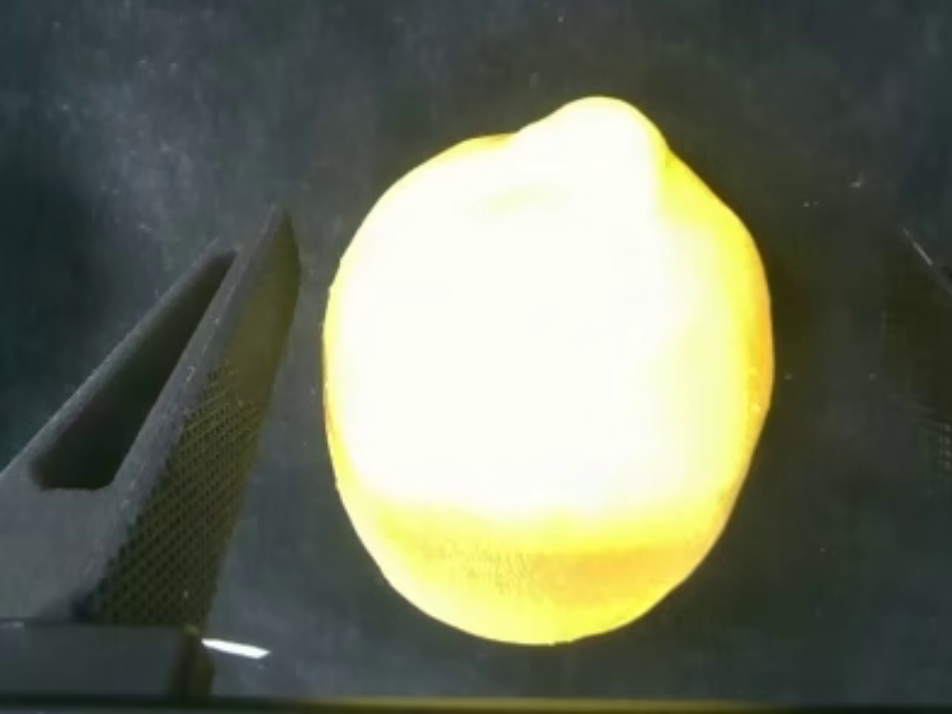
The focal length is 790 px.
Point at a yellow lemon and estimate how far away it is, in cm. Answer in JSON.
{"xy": [547, 316], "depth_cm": 9.2}
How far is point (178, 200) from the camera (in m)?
0.14
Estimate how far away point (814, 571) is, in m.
0.16
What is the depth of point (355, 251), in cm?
10.4
